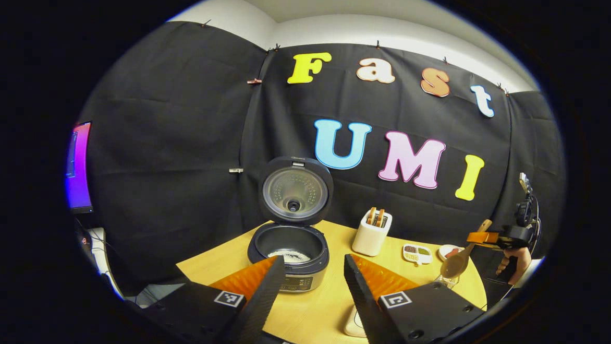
Find the distance between the point at (x=362, y=184) and the camera. [millimetres]

908

Estimate the distance from the camera to the point at (x=195, y=167). [millimetres]

817

From where the camera sits, does the point at (x=315, y=172) lie nearer than the point at (x=188, y=178)?

yes

Who's closer to the camera, the point at (x=365, y=218) or the point at (x=316, y=79)?

point at (x=365, y=218)

i need the depth for the point at (x=330, y=128)
[millimetres]

952

what's the real distance the point at (x=365, y=218) to the point at (x=316, y=79)
[millimetres]

999

